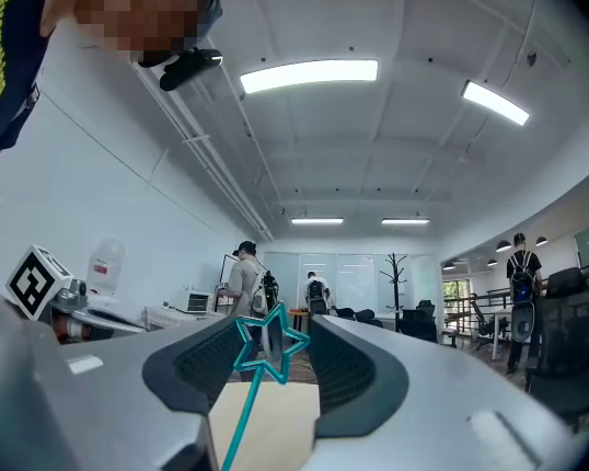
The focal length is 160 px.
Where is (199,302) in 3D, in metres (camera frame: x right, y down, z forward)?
(-1.250, 0.908, 1.908)

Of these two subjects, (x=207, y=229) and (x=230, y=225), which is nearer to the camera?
(x=207, y=229)

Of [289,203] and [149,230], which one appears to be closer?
[149,230]

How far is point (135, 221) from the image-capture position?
1355 millimetres

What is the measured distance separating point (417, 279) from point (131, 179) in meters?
6.299

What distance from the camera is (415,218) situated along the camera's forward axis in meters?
3.473

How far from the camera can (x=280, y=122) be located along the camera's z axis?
8.073 feet

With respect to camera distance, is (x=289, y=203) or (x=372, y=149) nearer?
(x=372, y=149)

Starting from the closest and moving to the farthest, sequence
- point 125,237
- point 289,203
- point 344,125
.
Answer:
point 125,237
point 344,125
point 289,203

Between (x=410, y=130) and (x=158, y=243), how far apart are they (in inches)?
167.59

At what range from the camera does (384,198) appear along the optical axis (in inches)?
155.96

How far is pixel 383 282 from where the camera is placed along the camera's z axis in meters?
4.255

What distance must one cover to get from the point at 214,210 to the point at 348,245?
3.684 metres

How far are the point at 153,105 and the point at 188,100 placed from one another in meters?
0.541

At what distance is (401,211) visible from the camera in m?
4.559

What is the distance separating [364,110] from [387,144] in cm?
88.0

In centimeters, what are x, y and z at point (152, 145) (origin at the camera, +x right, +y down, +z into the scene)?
(-173.9, -114.6, 148.1)

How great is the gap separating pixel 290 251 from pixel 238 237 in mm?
1724

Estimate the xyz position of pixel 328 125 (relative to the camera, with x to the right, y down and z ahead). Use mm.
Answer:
(610, -1844, 2488)

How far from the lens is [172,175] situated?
73.97 inches

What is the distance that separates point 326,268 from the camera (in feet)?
15.105

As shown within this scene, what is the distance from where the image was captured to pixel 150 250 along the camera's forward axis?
155.8 centimetres

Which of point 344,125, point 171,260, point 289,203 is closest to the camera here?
point 171,260
